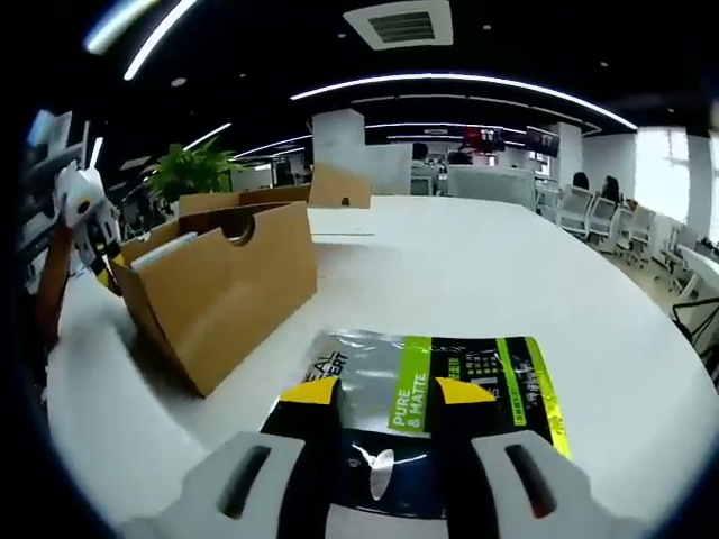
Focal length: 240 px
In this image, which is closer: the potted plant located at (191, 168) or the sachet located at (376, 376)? The sachet.
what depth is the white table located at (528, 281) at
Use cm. 22.9 centimeters.
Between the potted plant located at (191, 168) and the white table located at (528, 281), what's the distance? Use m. 0.899 meters.
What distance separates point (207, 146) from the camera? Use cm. 56.2 centimeters.
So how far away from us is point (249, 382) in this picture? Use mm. 129 millimeters.
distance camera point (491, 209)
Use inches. 24.6 inches.
